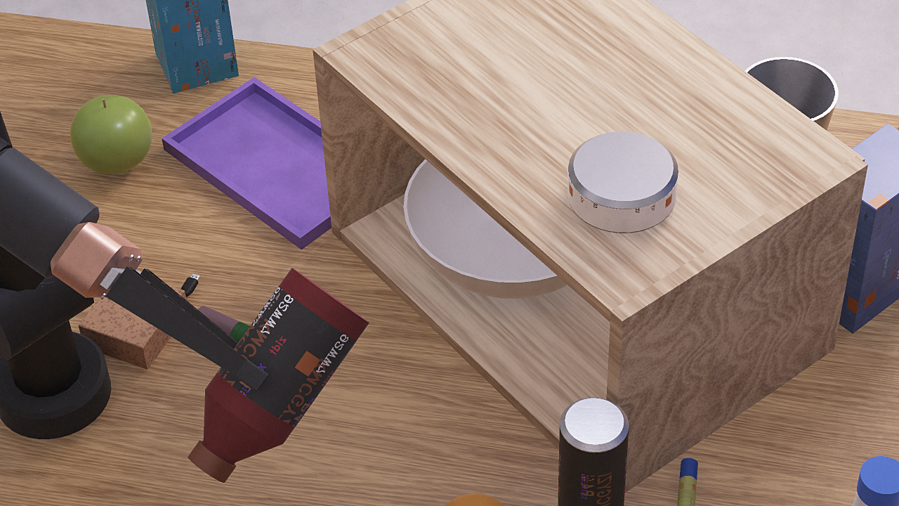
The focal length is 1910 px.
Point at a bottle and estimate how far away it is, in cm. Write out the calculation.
Location: (294, 367)
Edges: (204, 472), (331, 294)
Size in the image = sqrt((331 - 204)**2 + (472 - 294)**2) = 219 px
Physical size ~ 14.4 cm
Depth = focal length * physical size / size in the image = 1910 * 14.4 / 219 = 125.6 cm
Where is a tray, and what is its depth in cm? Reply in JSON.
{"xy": [260, 159], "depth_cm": 186.1}
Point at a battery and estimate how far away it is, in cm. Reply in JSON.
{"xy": [687, 482], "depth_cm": 156.9}
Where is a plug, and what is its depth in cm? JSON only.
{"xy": [190, 284], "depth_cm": 174.5}
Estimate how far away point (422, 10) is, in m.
1.661
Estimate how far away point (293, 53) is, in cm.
197.3
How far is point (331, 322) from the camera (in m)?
1.240
